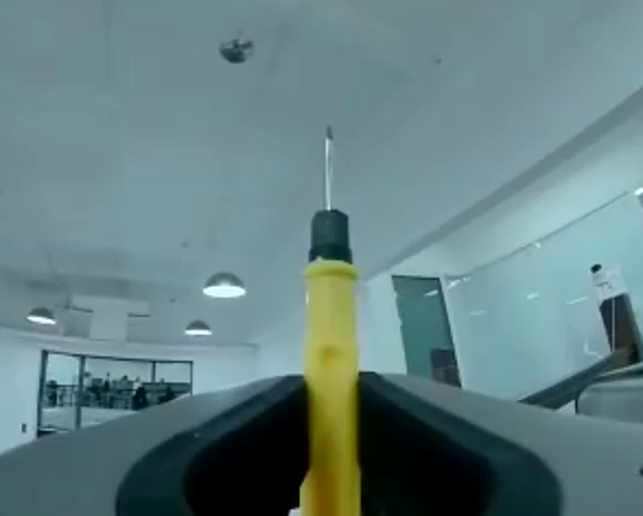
> If I'm looking through this camera, how far away is the spot at pixel (482,108)?
1.96 m.
> Compute the norm of the vector from the spot at pixel (429,182) to the spot at pixel (550,64).
1.18 m.
> Need to know if the spot at pixel (134,285) is further from the camera than the spot at pixel (550,64).
Yes.
> how far away is the spot at pixel (381,353) from the camera in this shot
3.50 m.
> Which is more close to camera, the spot at pixel (429,182) or the spot at pixel (375,134)?
The spot at pixel (429,182).
> How far off is the spot at pixel (626,186) from whoever took this picture?
2.50 m.
